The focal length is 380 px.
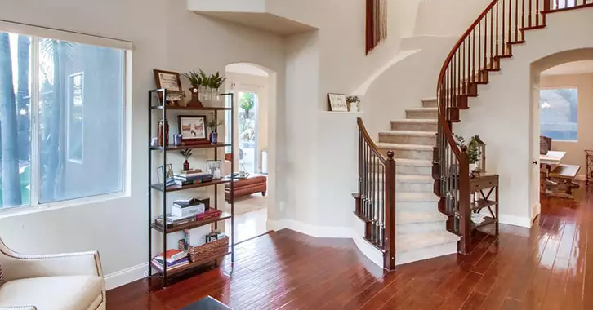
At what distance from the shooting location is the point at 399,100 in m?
6.04

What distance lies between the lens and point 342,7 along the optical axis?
5.35 meters

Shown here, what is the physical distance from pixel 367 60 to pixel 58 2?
405cm

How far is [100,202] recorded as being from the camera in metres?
3.36

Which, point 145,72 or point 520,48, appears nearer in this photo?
point 145,72

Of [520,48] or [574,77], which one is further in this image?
[574,77]

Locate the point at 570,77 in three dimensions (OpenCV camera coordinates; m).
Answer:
(6.94, -1.95, 9.66)

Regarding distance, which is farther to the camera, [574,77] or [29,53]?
[574,77]

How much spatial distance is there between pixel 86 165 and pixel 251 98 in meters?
6.38

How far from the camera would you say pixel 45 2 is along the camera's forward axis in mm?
3013

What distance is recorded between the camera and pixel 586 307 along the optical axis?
9.70ft

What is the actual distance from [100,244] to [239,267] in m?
1.32

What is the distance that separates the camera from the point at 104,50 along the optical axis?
11.3 ft

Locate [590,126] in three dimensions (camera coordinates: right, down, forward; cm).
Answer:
(729, -71, 943)

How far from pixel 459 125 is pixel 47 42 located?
5.20 m

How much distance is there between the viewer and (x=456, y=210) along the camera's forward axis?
14.1ft

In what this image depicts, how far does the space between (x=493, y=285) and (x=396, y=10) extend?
4917 mm

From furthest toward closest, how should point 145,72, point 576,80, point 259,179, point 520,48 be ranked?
point 576,80 > point 259,179 > point 520,48 > point 145,72

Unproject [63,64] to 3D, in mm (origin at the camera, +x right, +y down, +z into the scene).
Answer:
(-1919, -740, 3209)

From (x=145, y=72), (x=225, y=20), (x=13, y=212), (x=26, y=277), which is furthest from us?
(x=225, y=20)

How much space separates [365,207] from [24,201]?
130 inches

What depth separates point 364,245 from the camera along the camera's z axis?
4314mm

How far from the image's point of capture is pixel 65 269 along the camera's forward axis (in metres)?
2.49
